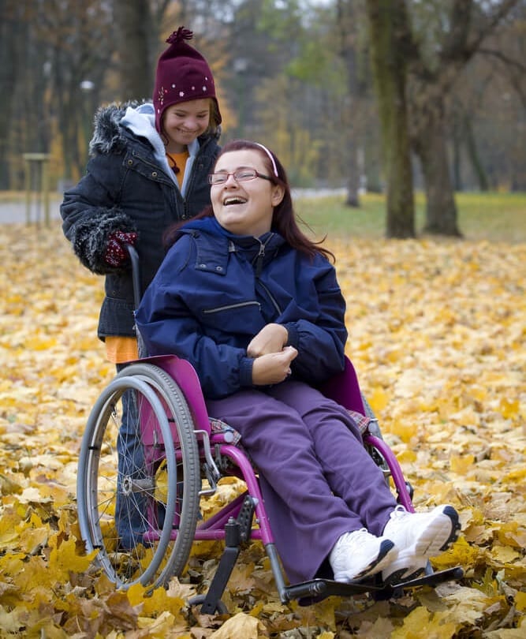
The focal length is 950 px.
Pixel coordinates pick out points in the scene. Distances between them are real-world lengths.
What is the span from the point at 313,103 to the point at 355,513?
59.6 m

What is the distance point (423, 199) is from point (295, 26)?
824cm

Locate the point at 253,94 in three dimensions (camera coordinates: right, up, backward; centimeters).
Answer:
(-56, 1323, -5597)

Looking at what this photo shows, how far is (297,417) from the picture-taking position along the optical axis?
2791mm

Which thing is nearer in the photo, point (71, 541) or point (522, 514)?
point (71, 541)

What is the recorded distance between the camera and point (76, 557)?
289 cm

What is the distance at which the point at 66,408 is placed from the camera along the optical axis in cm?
543

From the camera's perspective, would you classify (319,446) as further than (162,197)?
No

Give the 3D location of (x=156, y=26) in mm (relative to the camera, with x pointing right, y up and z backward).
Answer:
(-3070, 8448, -27469)

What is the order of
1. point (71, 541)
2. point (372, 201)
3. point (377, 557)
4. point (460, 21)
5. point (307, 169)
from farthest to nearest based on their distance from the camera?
point (307, 169), point (372, 201), point (460, 21), point (71, 541), point (377, 557)

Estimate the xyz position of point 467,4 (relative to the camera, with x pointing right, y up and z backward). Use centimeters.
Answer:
(355, 548, -1656)

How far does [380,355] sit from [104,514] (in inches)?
145

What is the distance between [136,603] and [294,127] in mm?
56452

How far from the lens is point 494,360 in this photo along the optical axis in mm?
6719

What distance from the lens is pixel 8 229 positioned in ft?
59.3

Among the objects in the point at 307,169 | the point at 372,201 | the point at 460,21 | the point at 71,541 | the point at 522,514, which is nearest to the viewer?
the point at 71,541

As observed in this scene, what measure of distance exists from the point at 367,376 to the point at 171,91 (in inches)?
133

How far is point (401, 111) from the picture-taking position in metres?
15.6

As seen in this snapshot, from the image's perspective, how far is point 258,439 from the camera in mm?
2727

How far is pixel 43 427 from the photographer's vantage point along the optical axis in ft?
16.3

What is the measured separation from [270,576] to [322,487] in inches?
21.0

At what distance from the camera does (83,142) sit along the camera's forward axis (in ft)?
134
